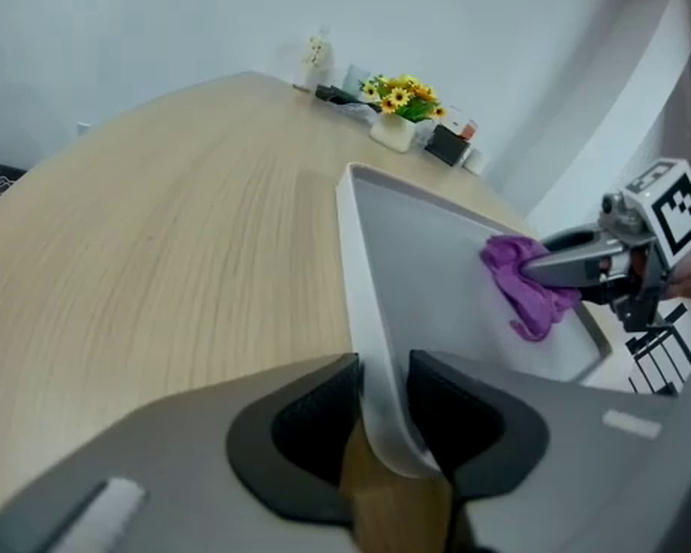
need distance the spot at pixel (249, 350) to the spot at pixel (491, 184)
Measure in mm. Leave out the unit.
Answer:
1311
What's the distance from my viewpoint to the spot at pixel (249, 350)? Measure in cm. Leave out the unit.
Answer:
11
